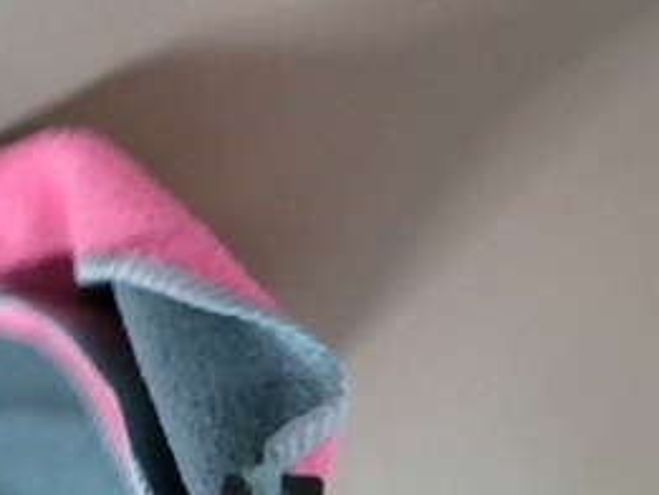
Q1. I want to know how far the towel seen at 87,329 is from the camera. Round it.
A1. 30 centimetres, roughly.

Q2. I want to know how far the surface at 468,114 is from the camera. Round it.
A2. 30 centimetres, roughly.

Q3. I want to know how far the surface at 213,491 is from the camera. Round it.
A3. 21 centimetres, roughly.

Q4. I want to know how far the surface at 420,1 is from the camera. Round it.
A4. 28 centimetres, roughly.

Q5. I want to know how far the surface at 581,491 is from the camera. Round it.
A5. 41 centimetres, roughly.

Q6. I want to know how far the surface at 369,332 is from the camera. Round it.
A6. 35 centimetres, roughly.

